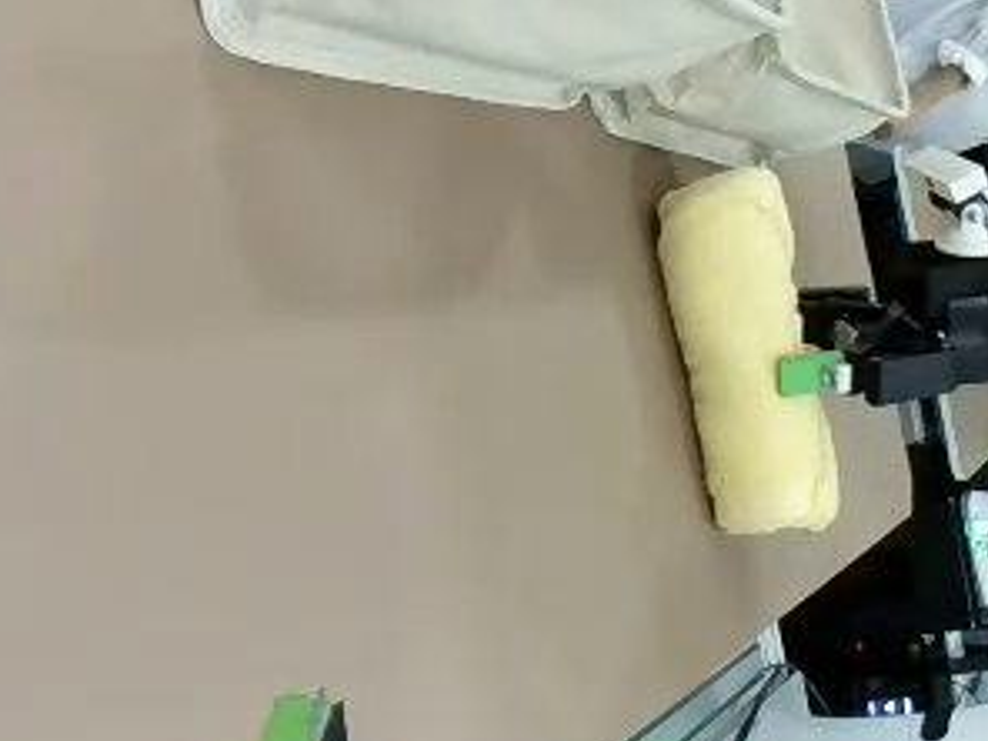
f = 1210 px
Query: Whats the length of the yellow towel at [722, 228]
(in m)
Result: 0.205 m
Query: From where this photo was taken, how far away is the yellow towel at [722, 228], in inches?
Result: 26.9 in
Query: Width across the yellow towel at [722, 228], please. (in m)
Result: 0.066 m
